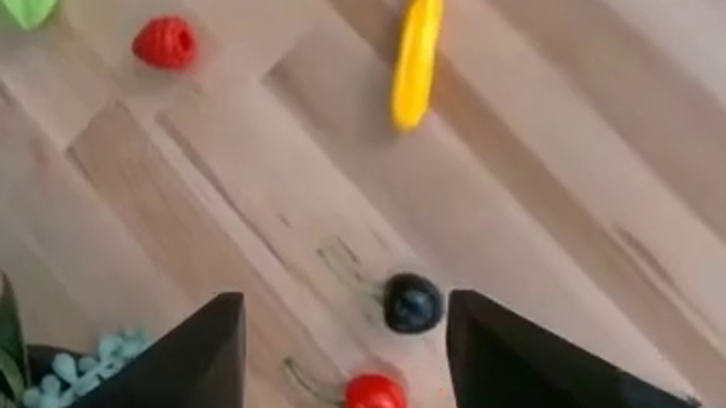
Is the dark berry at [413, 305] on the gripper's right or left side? right
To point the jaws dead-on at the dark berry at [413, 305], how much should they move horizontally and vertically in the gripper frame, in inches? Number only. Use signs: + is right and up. (+1.4, -2.6)
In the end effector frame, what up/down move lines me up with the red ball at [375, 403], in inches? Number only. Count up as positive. -4.3
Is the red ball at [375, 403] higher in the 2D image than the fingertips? no
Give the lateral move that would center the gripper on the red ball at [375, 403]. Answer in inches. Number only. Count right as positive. +0.9
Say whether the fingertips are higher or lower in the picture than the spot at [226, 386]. higher
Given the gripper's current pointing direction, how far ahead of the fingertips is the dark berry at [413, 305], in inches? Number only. 4.9
